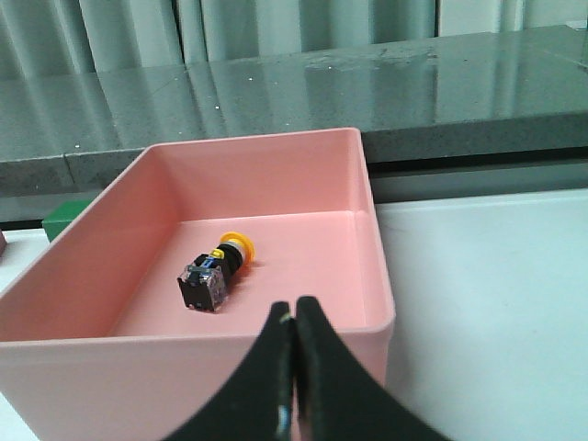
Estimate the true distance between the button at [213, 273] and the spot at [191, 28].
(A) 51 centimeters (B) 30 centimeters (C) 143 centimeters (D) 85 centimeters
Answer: (D) 85 centimeters
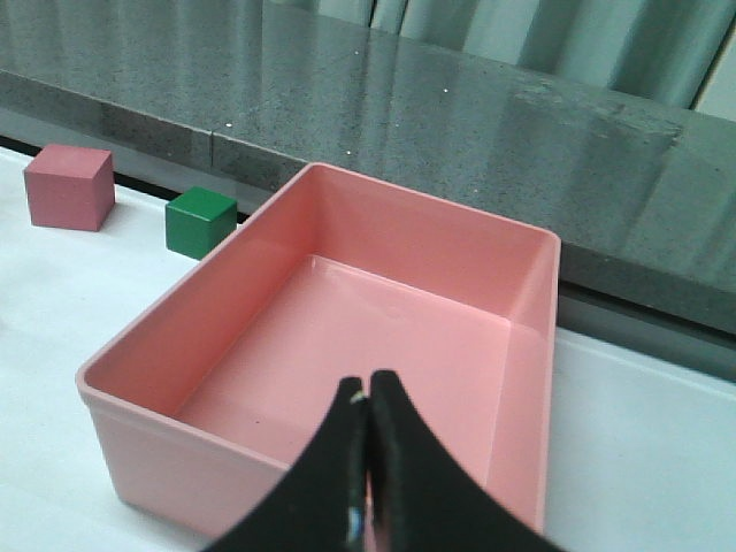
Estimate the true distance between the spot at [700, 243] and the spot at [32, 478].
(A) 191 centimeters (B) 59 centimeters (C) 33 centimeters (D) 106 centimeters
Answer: (B) 59 centimeters
